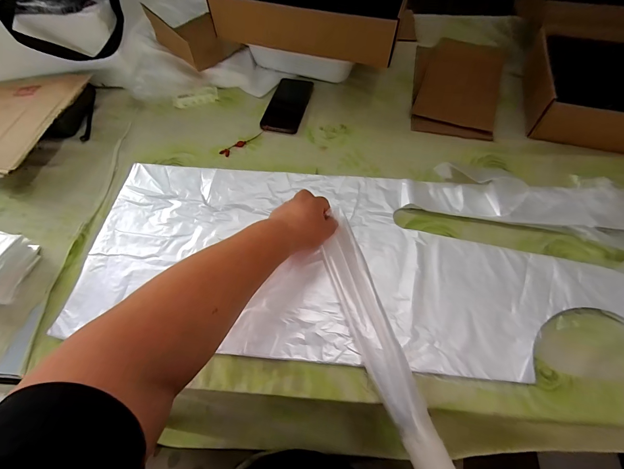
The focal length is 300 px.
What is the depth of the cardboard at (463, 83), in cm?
63.9
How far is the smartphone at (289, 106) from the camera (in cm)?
63.4
